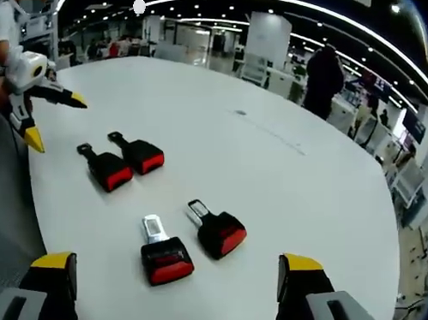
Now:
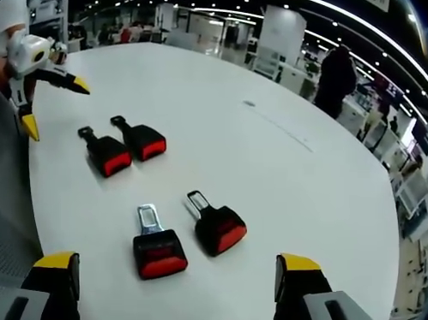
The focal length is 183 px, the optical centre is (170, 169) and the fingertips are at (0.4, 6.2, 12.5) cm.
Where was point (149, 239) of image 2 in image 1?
[156, 247]
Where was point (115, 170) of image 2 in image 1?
[117, 185]
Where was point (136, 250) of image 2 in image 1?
[145, 258]
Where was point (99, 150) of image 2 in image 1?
[100, 165]
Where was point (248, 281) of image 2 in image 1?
[251, 281]
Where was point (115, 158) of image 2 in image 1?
[116, 173]
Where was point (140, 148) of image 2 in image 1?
[139, 162]
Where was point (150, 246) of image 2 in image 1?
[158, 254]
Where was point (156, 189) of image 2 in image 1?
[158, 200]
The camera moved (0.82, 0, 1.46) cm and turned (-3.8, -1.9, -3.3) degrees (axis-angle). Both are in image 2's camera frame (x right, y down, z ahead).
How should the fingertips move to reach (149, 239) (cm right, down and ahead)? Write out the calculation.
In image 1: (156, 247)
Lens distortion: small
Corrected for the turn = (156, 247) rotated by (3.8, 1.9, 3.3) degrees = (158, 232)
Disparity in x = 158 - 149 = 9 px, too small to triangulate
Depth by eye ≈ 18.3 cm
Right of the camera ≈ -2.2 cm
Down from the camera ≈ 7.5 cm
Offset = (right, down, depth) - fingertips = (-2.2, 7.5, 18.3) - (0.4, 6.2, 12.5) = (-2.6, 1.3, 5.8) cm
Is that point where the fingertips would close? no
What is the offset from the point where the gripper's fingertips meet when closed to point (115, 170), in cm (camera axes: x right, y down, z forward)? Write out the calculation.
In image 1: (117, 185)
Lens distortion: small
Corrected for the turn = (117, 185) rotated by (3.8, 1.9, 3.3) degrees = (123, 170)
Disparity in x = 123 - 115 = 8 px, too small to triangulate
Depth by eye ≈ 26.6 cm
Right of the camera ≈ -8.3 cm
Down from the camera ≈ 0.2 cm
Offset = (right, down, depth) - fingertips = (-8.3, 0.2, 26.6) - (0.4, 6.2, 12.5) = (-8.7, -6.0, 14.1) cm
Is that point where the fingertips would close? no
